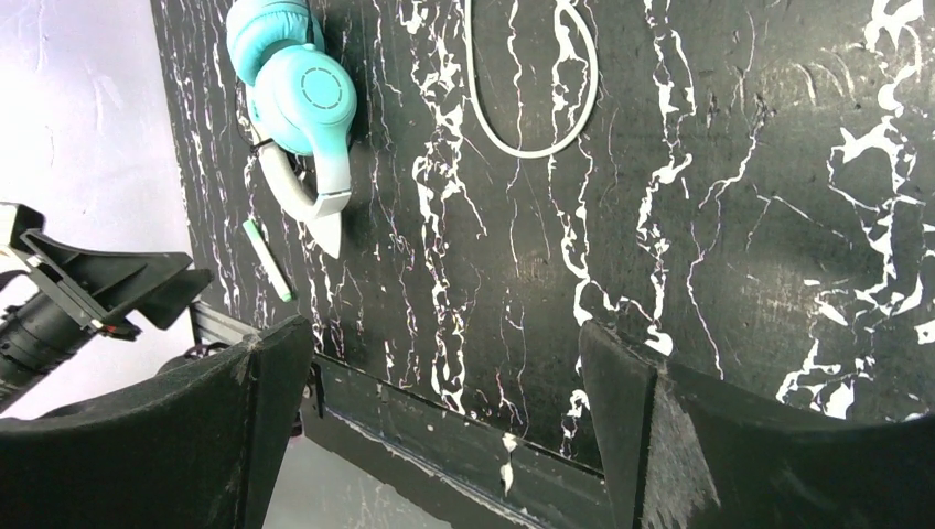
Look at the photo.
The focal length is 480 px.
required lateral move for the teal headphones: Left
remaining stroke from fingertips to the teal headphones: 10.7 inches
